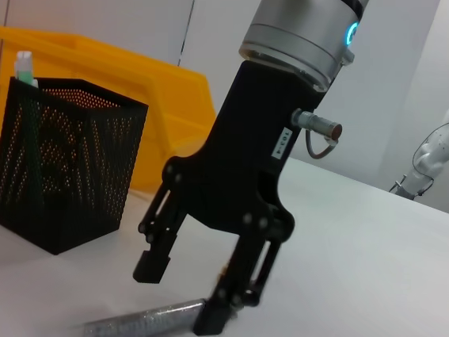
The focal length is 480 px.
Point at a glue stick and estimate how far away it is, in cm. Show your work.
Position in the image: (24, 63)
Edge pixels: (22, 51), (25, 81)
Apparent size = sqrt((25 - 22)^2 + (81 - 51)^2) = 30 px
Actual size: about 2.1 cm
Distance from the camera = focal length * actual size / apparent size = 480 * 2.1 / 30 = 33.6 cm
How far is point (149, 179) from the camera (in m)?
0.486
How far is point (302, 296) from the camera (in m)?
0.386
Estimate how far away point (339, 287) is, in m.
0.417
